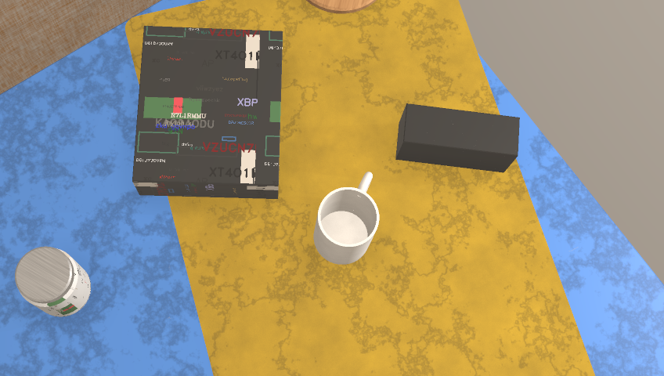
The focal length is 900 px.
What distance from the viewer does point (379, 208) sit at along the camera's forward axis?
1.124 m

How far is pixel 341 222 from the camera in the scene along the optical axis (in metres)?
1.111

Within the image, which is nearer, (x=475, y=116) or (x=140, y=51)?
(x=475, y=116)

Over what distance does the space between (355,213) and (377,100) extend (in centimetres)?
15.8

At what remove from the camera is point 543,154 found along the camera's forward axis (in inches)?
45.66

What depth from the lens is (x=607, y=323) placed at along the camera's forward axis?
3.619 ft

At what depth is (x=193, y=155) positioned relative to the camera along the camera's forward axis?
106.2cm

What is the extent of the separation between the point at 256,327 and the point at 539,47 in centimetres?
81.4

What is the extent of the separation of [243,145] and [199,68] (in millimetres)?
112

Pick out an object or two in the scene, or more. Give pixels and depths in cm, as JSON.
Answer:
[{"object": "block", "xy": [457, 138], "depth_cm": 108.2}, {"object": "mug", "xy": [346, 223], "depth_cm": 111.2}, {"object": "box", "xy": [209, 113], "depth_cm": 107.8}, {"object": "jar", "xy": [52, 281], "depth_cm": 97.2}]

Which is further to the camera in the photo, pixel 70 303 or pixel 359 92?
pixel 359 92

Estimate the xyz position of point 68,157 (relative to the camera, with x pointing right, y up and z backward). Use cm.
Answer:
(-32.7, 3.7, -111.7)

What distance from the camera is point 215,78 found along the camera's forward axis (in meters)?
1.091

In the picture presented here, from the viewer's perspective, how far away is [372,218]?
1054 mm

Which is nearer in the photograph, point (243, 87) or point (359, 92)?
point (243, 87)

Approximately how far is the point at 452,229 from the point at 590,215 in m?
0.179

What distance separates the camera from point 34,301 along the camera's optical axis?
0.981 meters

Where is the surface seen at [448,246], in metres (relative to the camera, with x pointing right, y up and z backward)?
(0.144, -0.072, -1.116)
